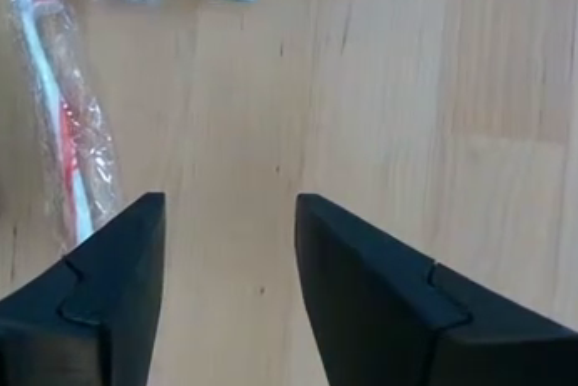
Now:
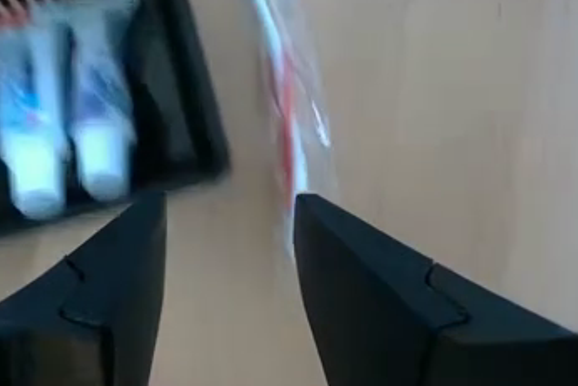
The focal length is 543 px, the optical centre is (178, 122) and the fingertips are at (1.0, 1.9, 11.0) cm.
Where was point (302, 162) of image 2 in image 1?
[86, 217]
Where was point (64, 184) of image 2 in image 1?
out of view
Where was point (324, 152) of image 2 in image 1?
[111, 200]
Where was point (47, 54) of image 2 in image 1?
out of view
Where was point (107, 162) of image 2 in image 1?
out of view
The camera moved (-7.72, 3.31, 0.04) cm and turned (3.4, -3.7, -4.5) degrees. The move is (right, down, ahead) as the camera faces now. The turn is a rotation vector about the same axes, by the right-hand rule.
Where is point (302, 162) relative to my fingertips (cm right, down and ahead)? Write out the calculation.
Match in image 1: (86, 217)
Lens distortion: small
With the camera's turn undone = (86, 217) rotated by (-3.4, 3.7, 4.5) degrees = (112, 243)
Shift in x = 112 − 302 = -190 px
Pixels from centre = 112 − 178 = -66 px
Depth = (focal length × move right − pixels from centre × move ahead) / shift = (543 × (-7.72) − (-66) × 0.04) / (-190) = (-4191.96 − (-2.64)) / (-190) = -4189.32 / (-190) = 22.0 cm
Right of the camera = (x − centre x) × depth / focal length = (302 − 178) × 22.0 / 543 = 5.0 cm
Down from the camera = (y − centre y) × depth / focal length = (162 − 122) × 22.0 / 543 = 1.6 cm
From the fingertips = (right, down, depth) − fingertips = (5.0, 1.6, 22.0) − (1.0, 1.9, 11.0) = (4.0, -0.3, 11.0) cm
If I closed now, would that point be between the fingertips? no
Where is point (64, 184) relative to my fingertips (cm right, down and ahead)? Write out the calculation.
Match in image 1: out of view, so can't triangulate
Depth ≈ 19.4 cm
Right of the camera = (x − centre x) × depth / focal length = (64 − 178) × 19.4 / 543 = -4.1 cm
Down from the camera = (y − centre y) × depth / focal length = (184 − 122) × 19.4 / 543 = 2.2 cm
From the fingertips = (right, down, depth) − fingertips = (-4.1, 2.2, 19.4) − (1.0, 1.9, 11.0) = (-5.1, 0.3, 8.4) cm
If I closed now, would that point be between the fingertips? no
